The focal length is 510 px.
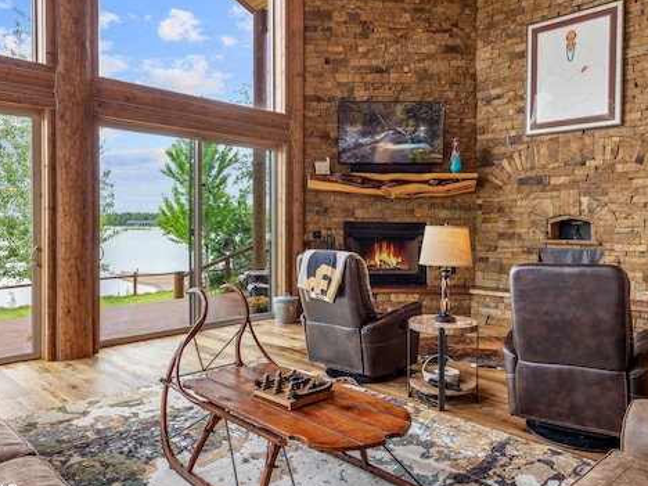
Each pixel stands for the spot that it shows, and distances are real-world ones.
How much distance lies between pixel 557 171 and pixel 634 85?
1.20m

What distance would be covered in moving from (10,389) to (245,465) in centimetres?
230

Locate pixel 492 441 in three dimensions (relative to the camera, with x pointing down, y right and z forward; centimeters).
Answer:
(112, 96, 292)

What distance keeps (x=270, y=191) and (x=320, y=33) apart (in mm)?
2156

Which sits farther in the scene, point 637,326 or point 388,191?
point 388,191

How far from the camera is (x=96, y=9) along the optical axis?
16.4 feet

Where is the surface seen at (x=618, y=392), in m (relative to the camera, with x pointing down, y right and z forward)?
(0.78, 1.53, 2.64)

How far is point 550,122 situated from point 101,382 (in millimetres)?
5379

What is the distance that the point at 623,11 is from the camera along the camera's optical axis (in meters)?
5.32

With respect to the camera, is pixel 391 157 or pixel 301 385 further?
pixel 391 157

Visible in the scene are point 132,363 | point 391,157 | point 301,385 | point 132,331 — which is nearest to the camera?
point 301,385

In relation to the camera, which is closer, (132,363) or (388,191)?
(132,363)

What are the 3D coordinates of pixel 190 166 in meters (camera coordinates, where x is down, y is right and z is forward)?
(-0.86, -1.50, 5.86)

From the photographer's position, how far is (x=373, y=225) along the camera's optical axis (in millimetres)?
6699

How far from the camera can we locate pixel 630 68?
17.5 ft

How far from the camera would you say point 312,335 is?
4306mm

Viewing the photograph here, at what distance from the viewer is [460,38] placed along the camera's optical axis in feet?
21.6

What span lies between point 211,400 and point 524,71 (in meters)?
5.57

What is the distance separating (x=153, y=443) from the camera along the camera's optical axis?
298 centimetres

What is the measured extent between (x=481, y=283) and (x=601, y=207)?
1741 millimetres

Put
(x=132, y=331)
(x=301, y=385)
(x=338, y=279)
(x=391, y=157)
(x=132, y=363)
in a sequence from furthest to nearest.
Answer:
(x=391, y=157) > (x=132, y=331) > (x=132, y=363) > (x=338, y=279) > (x=301, y=385)

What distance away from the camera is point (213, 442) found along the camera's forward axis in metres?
2.97

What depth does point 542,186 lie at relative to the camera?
19.9ft
